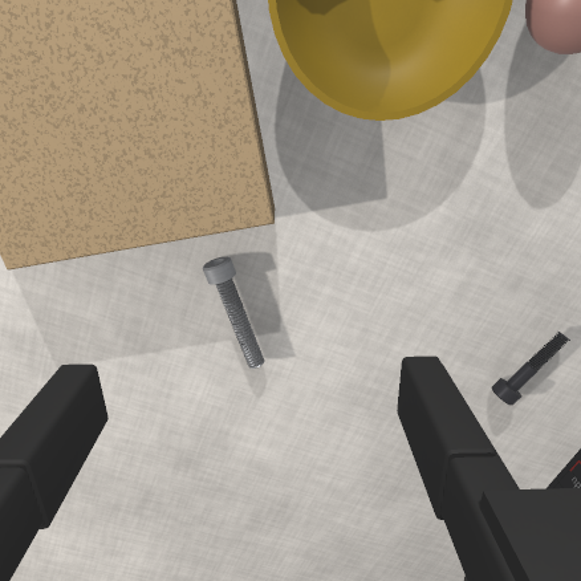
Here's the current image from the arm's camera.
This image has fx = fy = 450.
What's the distance to the bowl at pixel (389, 13) from the camera position, in cm? A rough figure will do.
Answer:
19
The box at pixel (90, 86) is how far from the camera, in cm? A rough figure will do.
Answer:
17
I'm wondering how far the box at pixel (90, 86) is from the bolt at pixel (234, 307). [cm] A rough figure will do.
Answer:
12
I'd like the distance from the camera to the bolt at pixel (234, 307). [cm] A rough figure will do.
Answer:
23
Along the viewing direction, how far away is the point at (342, 568), in cm? A rough figure will do.
Answer:
34
